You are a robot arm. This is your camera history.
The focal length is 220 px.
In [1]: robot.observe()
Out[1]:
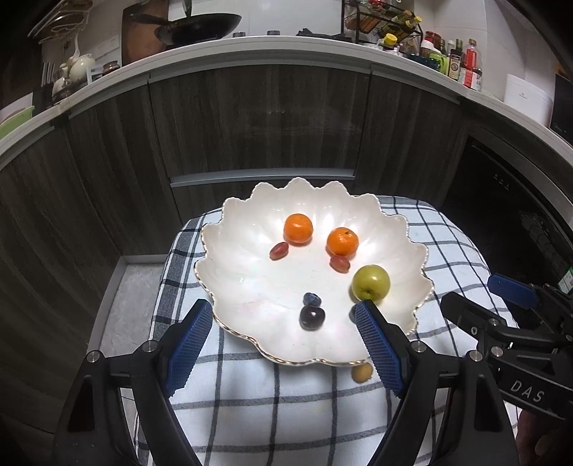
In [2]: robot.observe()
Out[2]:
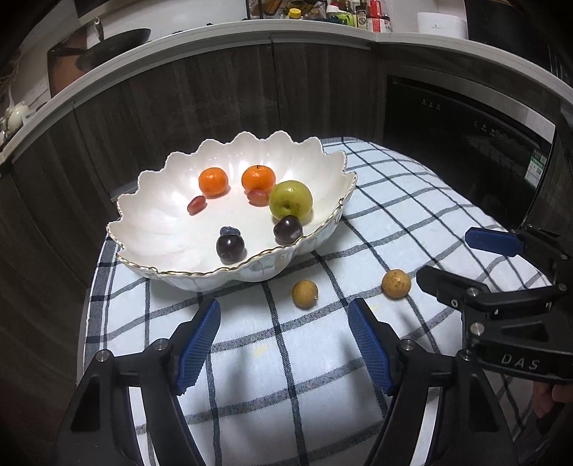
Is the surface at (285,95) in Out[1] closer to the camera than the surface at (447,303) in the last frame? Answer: No
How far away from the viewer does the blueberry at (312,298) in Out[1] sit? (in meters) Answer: 0.247
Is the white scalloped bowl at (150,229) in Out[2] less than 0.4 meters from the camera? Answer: Yes
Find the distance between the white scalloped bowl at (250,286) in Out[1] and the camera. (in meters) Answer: 0.273
